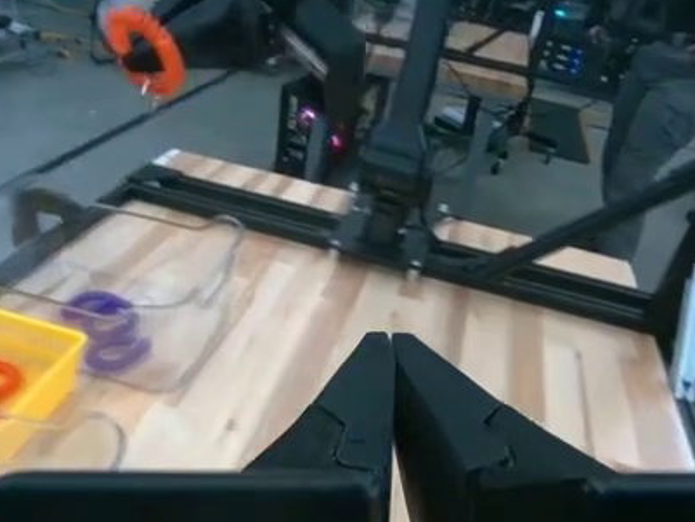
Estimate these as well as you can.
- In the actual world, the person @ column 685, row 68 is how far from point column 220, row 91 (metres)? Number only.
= 3.067
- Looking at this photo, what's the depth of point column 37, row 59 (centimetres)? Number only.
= 403.3
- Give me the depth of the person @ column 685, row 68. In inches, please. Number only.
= 67.9
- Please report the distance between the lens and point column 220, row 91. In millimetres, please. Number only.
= 4012
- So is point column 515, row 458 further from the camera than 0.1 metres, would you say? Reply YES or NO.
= NO.
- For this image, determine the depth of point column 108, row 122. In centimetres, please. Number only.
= 327.6
